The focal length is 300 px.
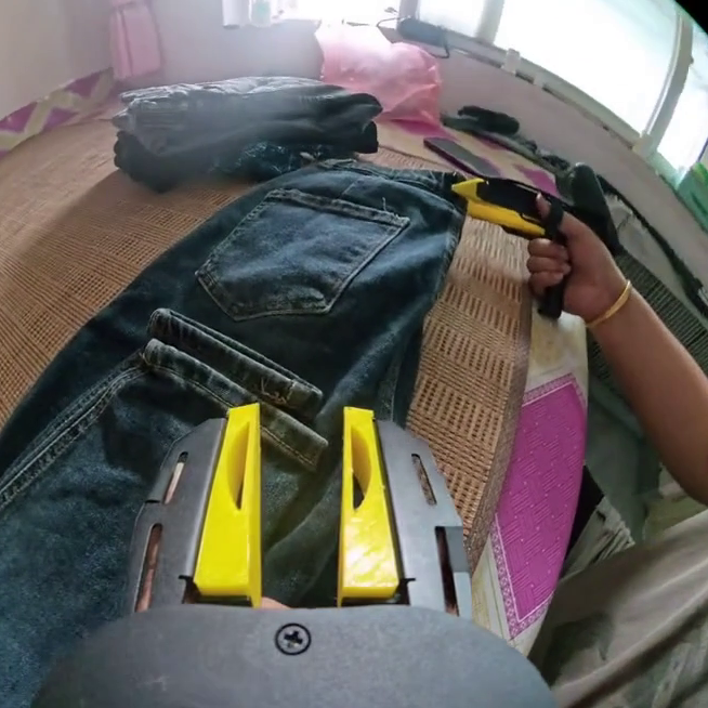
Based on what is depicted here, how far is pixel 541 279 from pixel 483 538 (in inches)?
13.09

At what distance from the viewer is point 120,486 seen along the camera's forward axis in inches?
6.29

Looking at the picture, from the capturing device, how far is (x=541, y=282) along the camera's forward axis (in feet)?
1.242

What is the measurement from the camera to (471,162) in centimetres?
66.2

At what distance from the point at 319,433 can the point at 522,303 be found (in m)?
0.332

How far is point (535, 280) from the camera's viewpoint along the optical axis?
388mm

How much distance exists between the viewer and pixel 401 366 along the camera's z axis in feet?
0.884

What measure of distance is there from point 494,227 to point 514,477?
404 mm

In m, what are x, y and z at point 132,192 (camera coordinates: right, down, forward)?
(-0.339, -0.281, 0.378)

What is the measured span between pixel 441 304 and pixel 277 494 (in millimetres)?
264

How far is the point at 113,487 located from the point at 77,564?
0.068 m

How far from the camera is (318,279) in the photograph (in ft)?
0.875

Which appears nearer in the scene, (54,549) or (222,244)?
(54,549)

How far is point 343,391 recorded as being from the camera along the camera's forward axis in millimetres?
228

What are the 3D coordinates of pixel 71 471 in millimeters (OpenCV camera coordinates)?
(-212, 82, 154)

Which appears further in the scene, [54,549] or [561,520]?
[561,520]

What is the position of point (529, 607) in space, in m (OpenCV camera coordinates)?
(0.171, 0.212, 0.189)

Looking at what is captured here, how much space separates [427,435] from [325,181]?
0.318 meters

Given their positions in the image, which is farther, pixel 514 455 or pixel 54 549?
pixel 514 455

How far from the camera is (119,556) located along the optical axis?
0.442ft

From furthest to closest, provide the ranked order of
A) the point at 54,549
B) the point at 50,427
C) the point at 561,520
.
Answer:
the point at 561,520 → the point at 50,427 → the point at 54,549

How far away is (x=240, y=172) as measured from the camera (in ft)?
1.325

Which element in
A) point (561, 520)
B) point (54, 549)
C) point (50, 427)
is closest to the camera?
point (54, 549)
